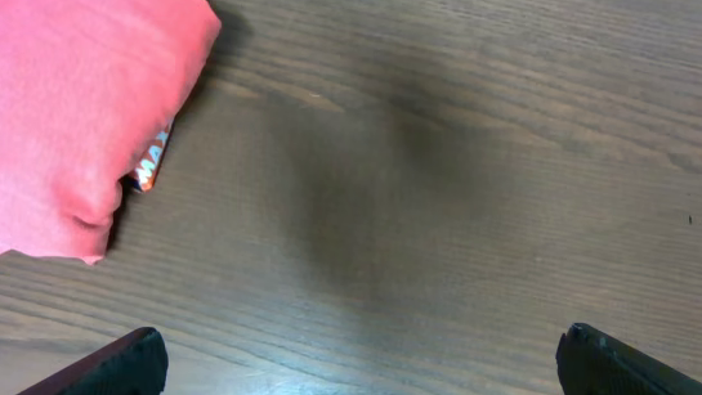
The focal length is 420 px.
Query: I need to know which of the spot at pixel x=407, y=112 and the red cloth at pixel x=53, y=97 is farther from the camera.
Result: the spot at pixel x=407, y=112
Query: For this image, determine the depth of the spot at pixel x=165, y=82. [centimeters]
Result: ~25 centimeters
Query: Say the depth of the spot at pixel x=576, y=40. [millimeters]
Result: ~322 millimeters
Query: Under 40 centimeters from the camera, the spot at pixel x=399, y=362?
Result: yes
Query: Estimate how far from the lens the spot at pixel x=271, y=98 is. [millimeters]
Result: ~306 millimeters
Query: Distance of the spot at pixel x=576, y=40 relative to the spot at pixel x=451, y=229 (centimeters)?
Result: ~19 centimeters
